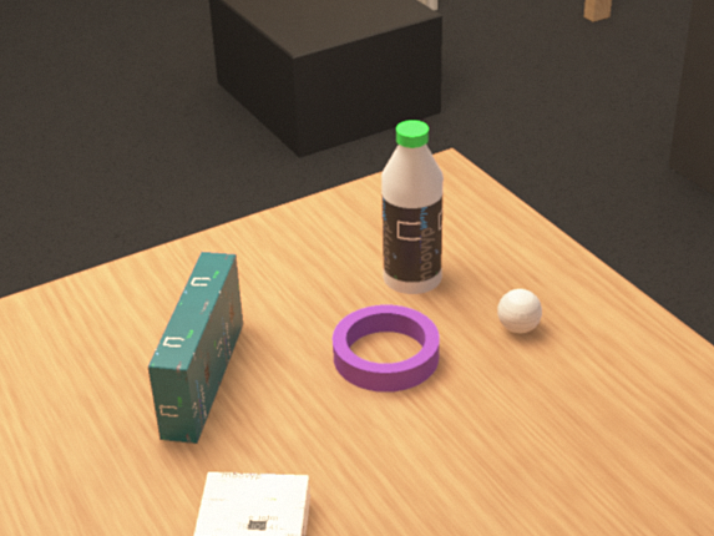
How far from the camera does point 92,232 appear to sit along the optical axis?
2574 mm

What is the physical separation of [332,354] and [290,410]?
0.285 ft

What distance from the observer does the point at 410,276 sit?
1.225 metres

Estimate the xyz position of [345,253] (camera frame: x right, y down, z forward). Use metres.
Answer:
(-0.012, -0.016, 1.300)

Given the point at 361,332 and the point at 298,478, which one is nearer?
the point at 298,478

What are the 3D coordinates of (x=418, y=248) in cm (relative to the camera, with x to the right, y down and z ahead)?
(6.1, -1.9, 120.5)

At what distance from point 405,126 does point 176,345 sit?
1.028 ft

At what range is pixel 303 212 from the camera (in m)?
1.368

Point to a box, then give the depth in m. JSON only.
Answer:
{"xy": [253, 519], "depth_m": 0.957}

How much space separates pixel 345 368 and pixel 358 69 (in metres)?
1.720

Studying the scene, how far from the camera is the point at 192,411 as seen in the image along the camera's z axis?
104.4 centimetres

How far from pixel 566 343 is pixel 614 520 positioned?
22.6cm

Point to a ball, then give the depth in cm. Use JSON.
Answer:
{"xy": [520, 311], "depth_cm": 115.5}

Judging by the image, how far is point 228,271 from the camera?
113.1 centimetres

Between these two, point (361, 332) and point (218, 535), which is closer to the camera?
point (218, 535)

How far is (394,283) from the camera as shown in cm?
123.9

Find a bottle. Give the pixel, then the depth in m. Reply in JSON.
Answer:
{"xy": [413, 213], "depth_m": 1.181}

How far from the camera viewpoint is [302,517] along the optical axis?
0.957 meters

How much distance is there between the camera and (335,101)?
2768 mm
